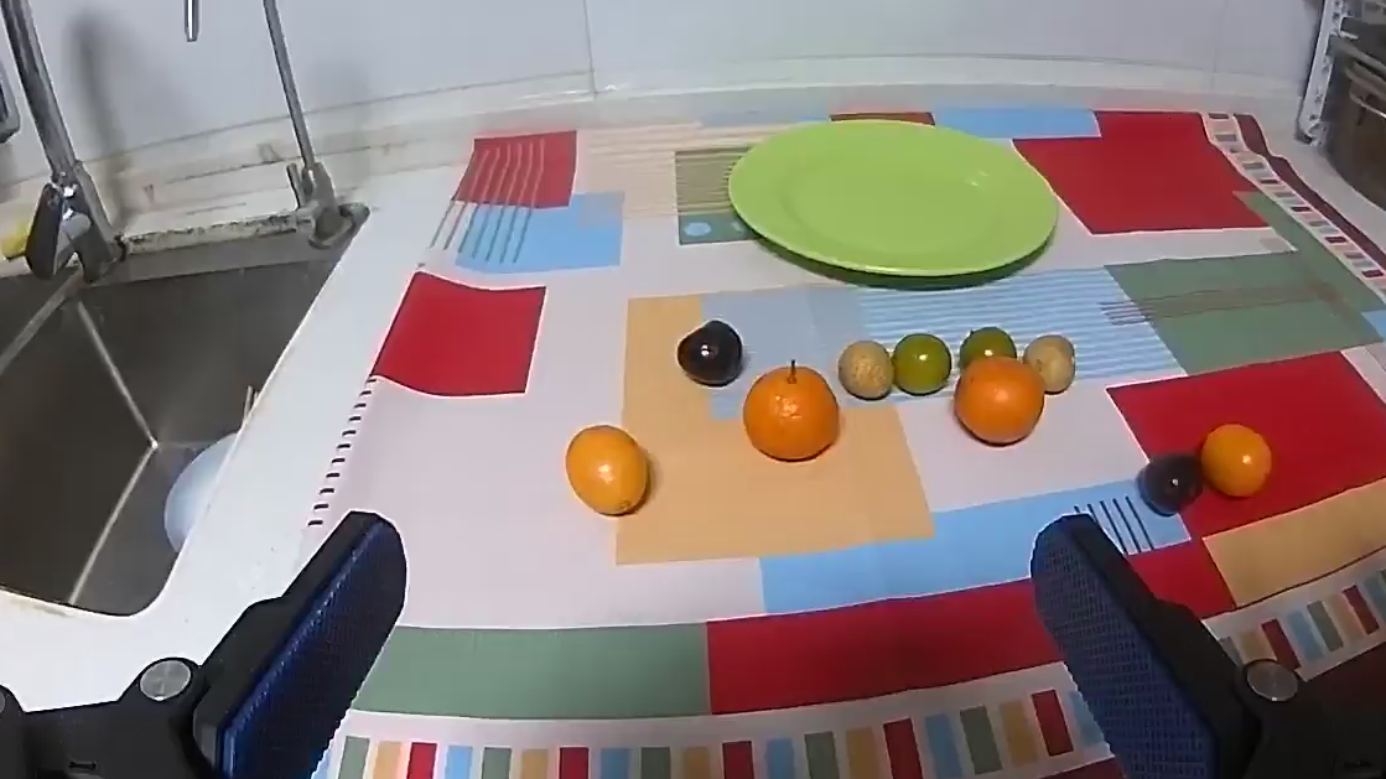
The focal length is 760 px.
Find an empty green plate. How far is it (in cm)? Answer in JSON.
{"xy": [893, 203], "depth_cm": 50.0}
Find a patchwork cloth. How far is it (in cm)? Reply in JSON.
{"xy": [854, 653], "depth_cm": 24.4}
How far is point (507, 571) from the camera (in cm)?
27.8
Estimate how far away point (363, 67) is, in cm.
57.0
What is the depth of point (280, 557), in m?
0.276
